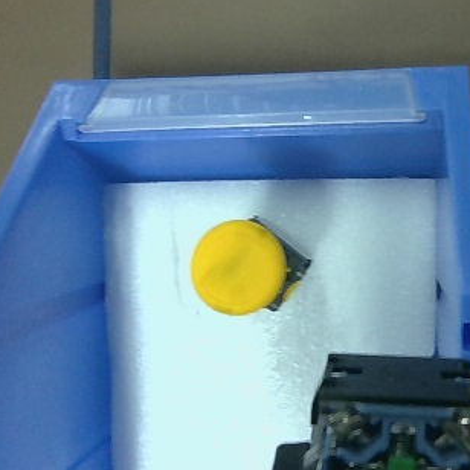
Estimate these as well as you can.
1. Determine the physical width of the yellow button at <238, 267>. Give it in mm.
around 38 mm
